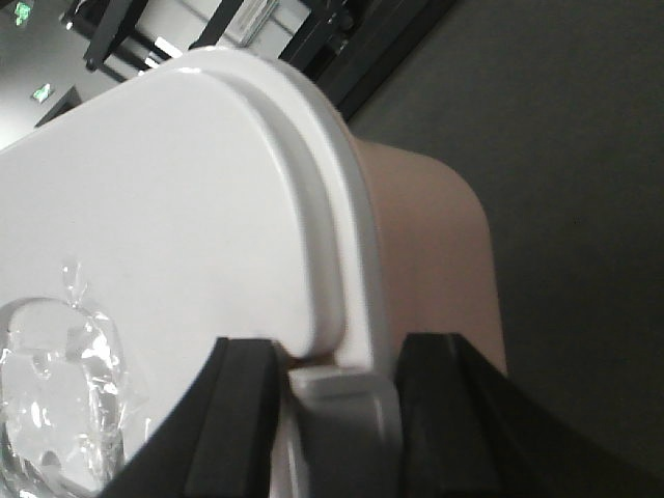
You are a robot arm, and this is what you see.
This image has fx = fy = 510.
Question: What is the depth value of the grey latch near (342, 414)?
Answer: about 3.9 inches

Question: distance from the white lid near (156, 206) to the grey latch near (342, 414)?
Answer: about 2.8 inches

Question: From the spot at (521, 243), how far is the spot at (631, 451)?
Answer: about 8.2 inches

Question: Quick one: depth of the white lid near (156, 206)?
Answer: about 5.2 inches

